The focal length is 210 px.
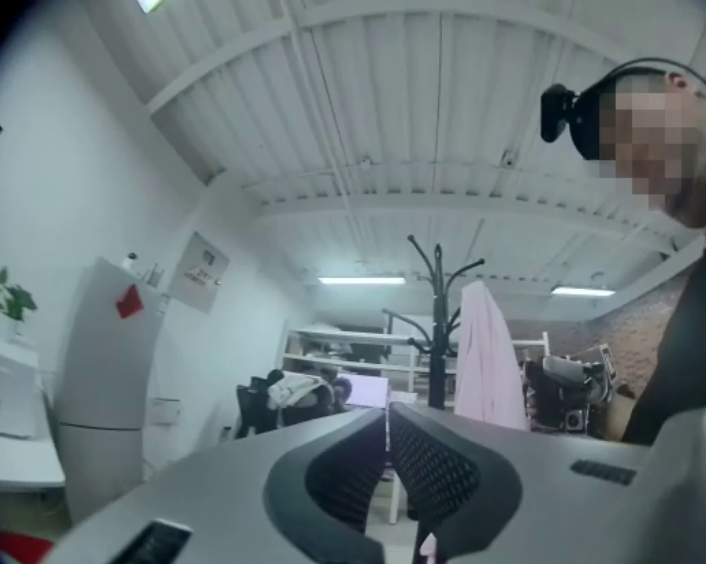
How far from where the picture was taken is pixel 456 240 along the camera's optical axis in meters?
2.262

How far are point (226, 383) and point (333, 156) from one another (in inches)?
91.40

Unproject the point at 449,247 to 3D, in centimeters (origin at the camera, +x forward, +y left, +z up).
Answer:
(239.5, -118.8, 45.8)

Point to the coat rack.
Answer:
(435, 315)

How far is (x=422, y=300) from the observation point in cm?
341.6

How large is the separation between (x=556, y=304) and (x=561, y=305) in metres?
0.125

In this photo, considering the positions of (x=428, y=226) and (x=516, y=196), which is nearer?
(x=516, y=196)

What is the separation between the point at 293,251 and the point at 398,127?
2.250 m

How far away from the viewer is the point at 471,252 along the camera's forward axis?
238.7 cm

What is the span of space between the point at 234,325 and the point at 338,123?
81.64 inches

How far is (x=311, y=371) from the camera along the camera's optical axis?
3282 mm

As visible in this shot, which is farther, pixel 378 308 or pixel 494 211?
pixel 378 308

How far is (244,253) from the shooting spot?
2.174 meters

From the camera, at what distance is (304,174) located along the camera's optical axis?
1.859 m

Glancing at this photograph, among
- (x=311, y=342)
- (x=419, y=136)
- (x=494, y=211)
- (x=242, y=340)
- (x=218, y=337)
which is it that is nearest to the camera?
(x=419, y=136)

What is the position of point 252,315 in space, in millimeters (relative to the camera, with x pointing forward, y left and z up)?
(2404, 1220, -383)

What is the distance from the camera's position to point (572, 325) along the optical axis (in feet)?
9.344

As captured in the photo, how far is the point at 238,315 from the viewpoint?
210.9 centimetres

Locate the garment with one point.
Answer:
(486, 356)
